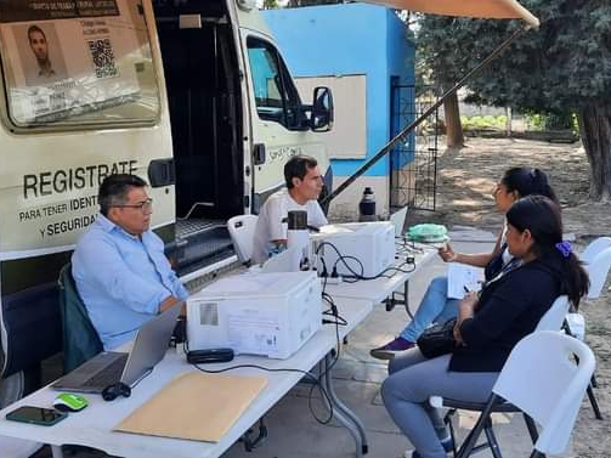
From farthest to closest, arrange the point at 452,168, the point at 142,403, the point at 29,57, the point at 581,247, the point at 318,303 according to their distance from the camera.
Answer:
the point at 452,168 → the point at 581,247 → the point at 29,57 → the point at 318,303 → the point at 142,403

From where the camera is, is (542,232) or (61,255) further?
(61,255)

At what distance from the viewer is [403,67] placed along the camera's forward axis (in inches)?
416

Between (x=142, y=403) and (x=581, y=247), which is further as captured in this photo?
(x=581, y=247)

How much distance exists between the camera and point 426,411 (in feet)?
9.59

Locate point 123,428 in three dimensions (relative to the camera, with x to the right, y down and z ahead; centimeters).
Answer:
(-48, 52, 195)

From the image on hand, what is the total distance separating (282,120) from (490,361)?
3.49 meters

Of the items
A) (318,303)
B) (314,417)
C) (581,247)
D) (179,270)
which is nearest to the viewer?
(318,303)

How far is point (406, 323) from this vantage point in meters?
5.22

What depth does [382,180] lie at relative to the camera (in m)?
9.81

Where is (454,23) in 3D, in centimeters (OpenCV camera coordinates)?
(190, -261, 963)

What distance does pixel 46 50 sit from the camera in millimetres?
3267

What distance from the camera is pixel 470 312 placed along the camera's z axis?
2.89m

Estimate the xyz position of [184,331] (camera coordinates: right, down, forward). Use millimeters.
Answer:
(-422, 355, 2582)

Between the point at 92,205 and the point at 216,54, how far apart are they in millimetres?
2261

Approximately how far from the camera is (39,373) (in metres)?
3.41

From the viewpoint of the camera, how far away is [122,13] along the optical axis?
376cm

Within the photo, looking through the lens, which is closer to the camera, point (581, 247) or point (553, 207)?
point (553, 207)

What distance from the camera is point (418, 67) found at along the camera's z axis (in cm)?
1126

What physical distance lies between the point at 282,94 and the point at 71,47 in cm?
271

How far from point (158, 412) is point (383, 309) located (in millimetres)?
3714

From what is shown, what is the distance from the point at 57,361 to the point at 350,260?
1.79 metres

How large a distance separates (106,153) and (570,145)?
714 inches
